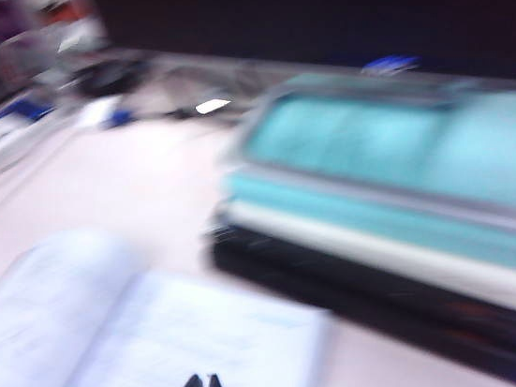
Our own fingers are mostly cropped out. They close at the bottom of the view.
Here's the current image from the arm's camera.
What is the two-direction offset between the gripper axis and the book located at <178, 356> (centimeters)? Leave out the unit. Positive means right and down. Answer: [-5.3, 20.8]
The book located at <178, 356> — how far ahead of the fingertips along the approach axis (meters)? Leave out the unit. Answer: 0.181
